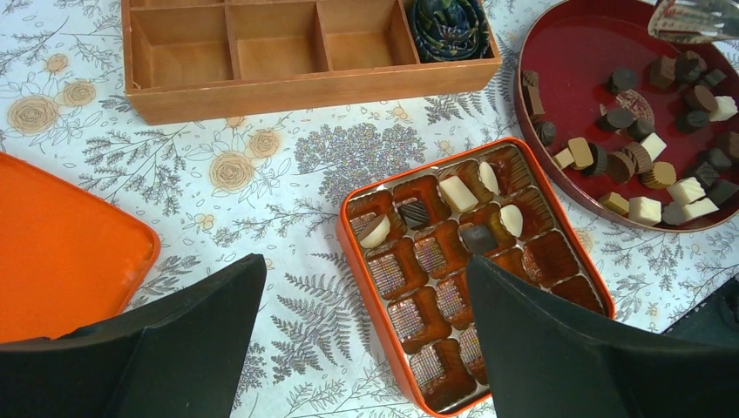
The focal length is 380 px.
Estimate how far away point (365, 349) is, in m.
0.320
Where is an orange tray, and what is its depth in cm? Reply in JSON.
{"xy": [409, 272], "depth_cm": 33.5}
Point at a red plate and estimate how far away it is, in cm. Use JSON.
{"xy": [588, 37], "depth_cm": 46.4}
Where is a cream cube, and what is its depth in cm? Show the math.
Position in the image: (645, 208)
Edge pixels: (644, 197), (644, 225)
Size in pixels = 225 − 197 = 28 px
Actual size ≈ 2.9 cm
Distance = focal length × actual size / size in pixels = 380 × 2.9 / 28 = 39.4 cm
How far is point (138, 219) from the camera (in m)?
0.322
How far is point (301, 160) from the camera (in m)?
0.361
